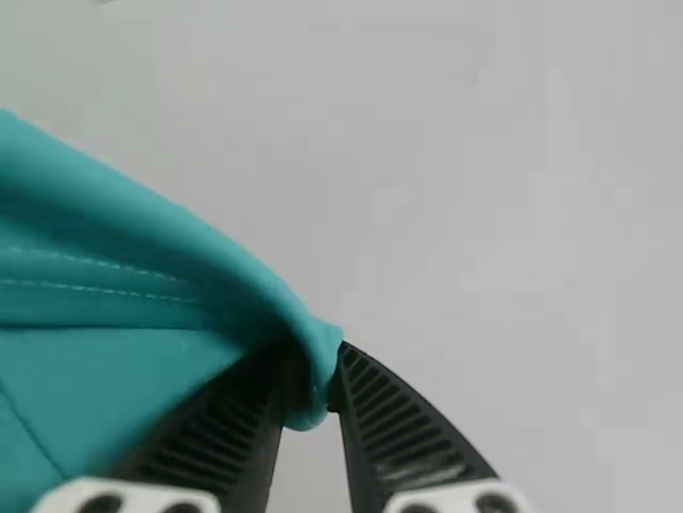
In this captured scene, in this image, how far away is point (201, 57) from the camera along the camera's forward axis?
1.169 feet

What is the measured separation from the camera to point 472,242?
35.2cm

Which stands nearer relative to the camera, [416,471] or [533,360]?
[416,471]

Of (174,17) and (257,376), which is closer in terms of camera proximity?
(257,376)

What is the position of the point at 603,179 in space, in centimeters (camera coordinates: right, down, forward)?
(18.9, -5.9, 36.3)

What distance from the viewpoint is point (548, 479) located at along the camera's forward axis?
33.9 centimetres

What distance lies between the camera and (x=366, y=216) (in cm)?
34.9

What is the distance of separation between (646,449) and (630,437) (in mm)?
14

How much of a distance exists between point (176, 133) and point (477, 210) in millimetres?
226

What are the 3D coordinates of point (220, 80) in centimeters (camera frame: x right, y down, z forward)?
(-9.7, -13.0, 35.5)

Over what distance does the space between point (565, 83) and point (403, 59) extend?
0.125m

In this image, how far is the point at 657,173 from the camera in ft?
1.198

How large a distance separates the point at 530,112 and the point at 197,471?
0.358m

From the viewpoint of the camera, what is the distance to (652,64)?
0.374 m

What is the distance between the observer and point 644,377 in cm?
35.0

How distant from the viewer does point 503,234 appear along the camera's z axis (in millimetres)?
354

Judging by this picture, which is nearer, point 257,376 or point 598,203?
point 257,376

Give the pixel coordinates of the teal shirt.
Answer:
(97, 331)
